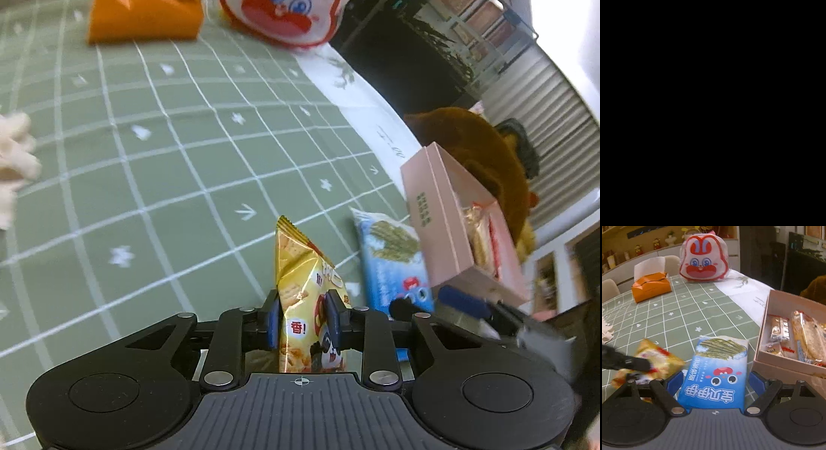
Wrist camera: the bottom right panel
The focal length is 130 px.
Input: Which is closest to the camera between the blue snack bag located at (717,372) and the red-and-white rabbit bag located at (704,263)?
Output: the blue snack bag
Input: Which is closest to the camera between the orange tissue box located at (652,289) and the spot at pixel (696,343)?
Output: the spot at pixel (696,343)
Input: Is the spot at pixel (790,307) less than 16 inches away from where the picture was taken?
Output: yes
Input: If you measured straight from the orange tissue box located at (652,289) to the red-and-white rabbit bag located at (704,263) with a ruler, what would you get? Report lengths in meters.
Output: 0.223 meters
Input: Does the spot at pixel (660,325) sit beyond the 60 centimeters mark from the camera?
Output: no
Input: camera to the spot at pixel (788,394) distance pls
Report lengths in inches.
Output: 3.0 inches
